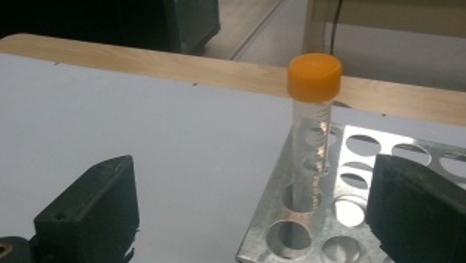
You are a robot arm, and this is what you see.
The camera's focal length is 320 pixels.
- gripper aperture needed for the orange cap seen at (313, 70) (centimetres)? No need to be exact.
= 2
